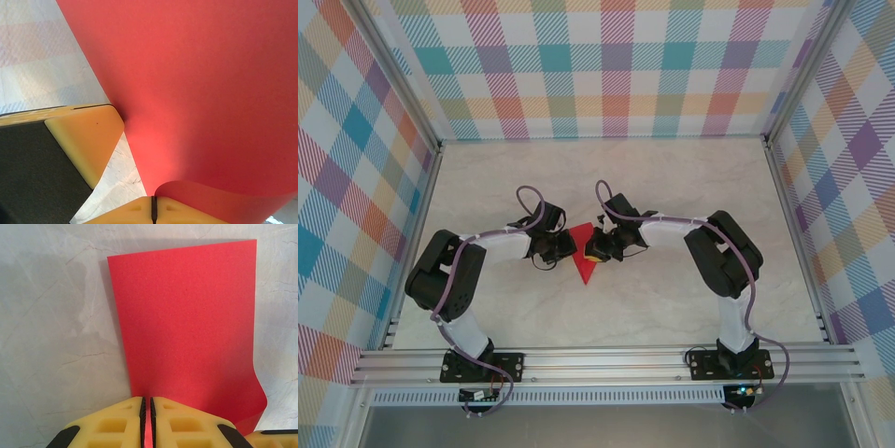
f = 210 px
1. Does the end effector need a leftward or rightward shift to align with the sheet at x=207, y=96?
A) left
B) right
B)
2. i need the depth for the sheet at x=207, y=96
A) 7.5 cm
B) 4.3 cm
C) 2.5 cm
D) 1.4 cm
A)
